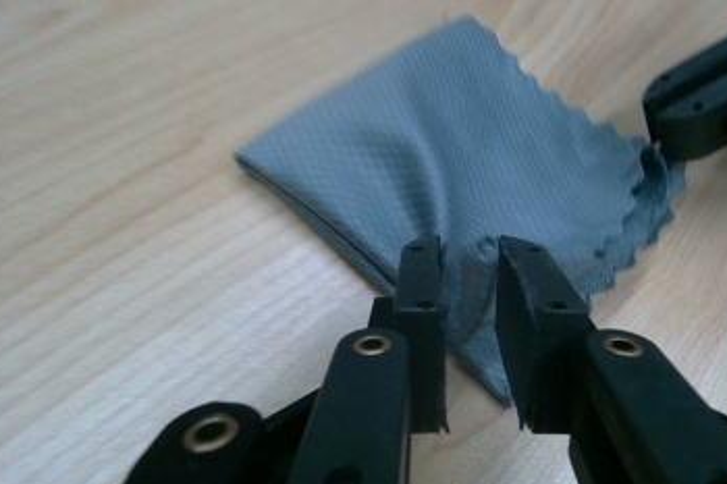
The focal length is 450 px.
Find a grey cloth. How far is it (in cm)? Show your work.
Location: (437, 150)
Opposite edges: (360, 74), (599, 290)
Size in pixels = sqrt((599 - 360)^2 + (290 - 74)^2) = 322 px
Physical size: about 11.5 cm
Depth = focal length * physical size / size in pixels = 450 * 11.5 / 322 = 16.1 cm
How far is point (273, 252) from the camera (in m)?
0.14
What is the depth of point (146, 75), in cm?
17.2
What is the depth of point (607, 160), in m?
0.17
